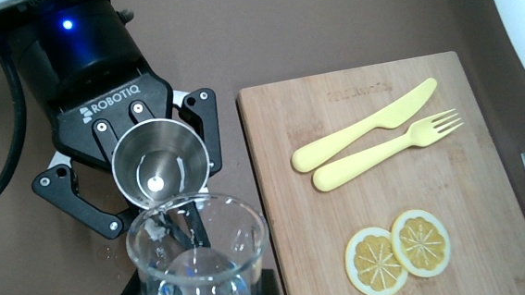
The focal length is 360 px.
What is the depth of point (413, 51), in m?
0.383
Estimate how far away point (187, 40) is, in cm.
36.1
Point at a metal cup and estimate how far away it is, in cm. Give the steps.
Pixel: (159, 166)
Edge pixels: (113, 176), (204, 145)
Apparent size = sqrt((204 - 113)^2 + (176 - 145)^2) = 96 px
Real size: about 4.7 cm
Distance = focal length * real size / apparent size = 360 * 4.7 / 96 = 17.6 cm
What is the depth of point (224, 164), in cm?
33.6
